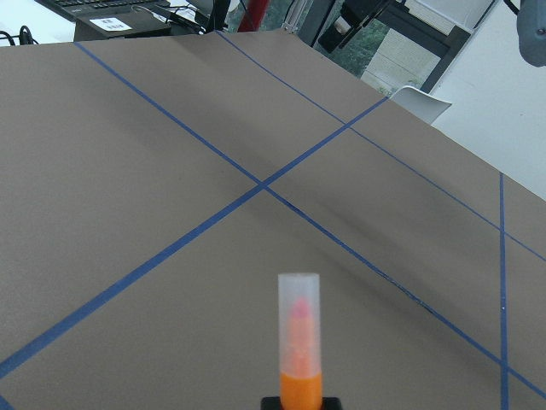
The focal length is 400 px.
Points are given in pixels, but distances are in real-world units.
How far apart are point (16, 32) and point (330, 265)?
2.539 feet

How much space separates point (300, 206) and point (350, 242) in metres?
0.087

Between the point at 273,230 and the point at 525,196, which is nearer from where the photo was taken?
the point at 273,230

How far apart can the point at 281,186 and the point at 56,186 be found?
0.990 ft

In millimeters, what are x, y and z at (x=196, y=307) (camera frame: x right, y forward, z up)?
(-72, 376, -95)

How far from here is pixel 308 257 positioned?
1.641ft

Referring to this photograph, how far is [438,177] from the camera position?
0.909 meters

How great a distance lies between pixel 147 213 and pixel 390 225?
1.291ft

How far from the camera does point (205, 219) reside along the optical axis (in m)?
0.471

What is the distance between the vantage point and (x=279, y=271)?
1.511 feet

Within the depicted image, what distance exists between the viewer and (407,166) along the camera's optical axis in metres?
0.870

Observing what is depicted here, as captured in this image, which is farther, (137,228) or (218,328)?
(137,228)

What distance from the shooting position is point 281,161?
649 millimetres

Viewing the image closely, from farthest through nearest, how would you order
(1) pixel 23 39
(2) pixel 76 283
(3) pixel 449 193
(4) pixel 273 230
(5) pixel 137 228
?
1. (3) pixel 449 193
2. (1) pixel 23 39
3. (4) pixel 273 230
4. (5) pixel 137 228
5. (2) pixel 76 283

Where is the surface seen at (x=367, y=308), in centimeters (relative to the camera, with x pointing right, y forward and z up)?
(11.4, 47.8, -12.3)

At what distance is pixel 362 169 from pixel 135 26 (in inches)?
23.60

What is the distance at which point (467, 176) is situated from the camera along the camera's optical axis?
996mm

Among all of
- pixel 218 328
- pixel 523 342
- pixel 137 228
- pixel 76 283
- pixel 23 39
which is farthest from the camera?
pixel 23 39

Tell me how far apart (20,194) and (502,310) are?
659mm

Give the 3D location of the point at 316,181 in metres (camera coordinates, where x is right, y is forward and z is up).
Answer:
(0.072, 0.651, 0.041)

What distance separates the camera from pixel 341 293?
479mm

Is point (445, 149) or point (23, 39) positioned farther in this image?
point (445, 149)

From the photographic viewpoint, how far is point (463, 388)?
44.8 centimetres
